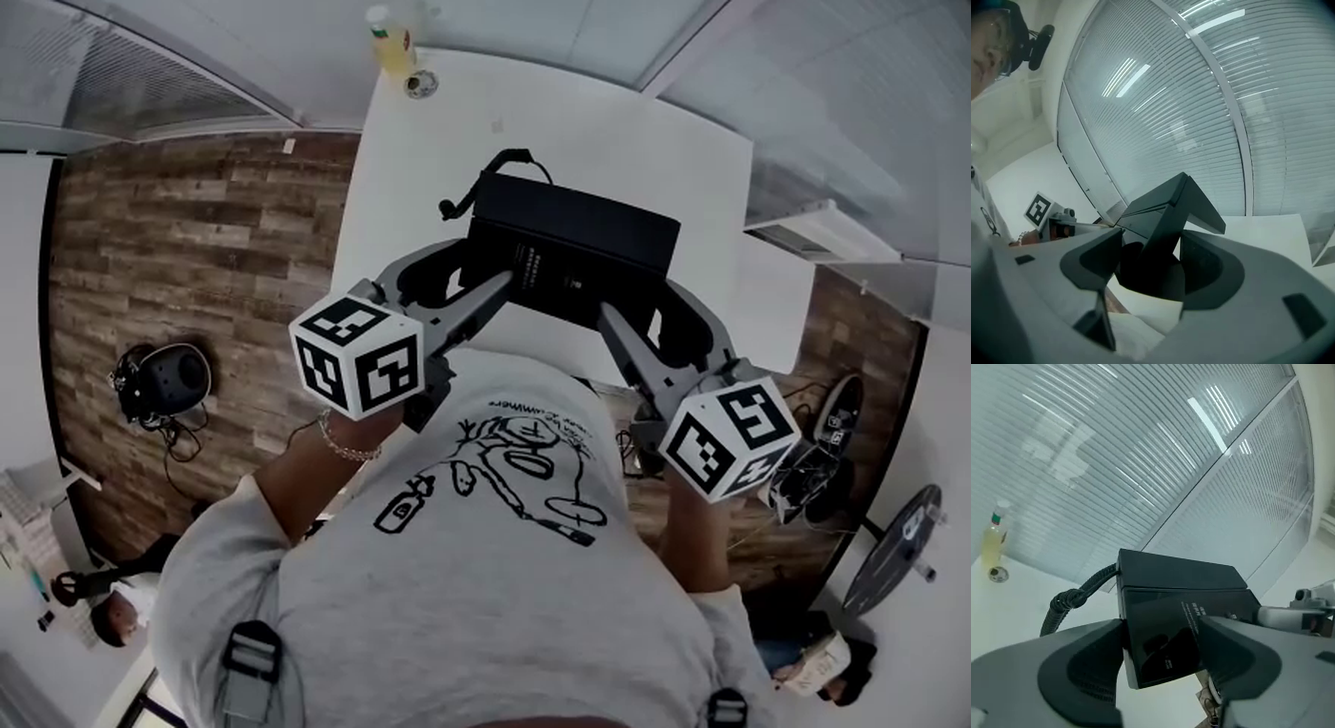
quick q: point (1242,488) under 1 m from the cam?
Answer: Yes.
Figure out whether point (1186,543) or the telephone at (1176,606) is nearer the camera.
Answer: The telephone at (1176,606).
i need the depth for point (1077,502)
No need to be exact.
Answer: 0.43 m.
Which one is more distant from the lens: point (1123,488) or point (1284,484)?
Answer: Point (1284,484).
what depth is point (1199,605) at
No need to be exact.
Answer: 0.10 m.
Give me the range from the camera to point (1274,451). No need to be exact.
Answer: 0.55 m.
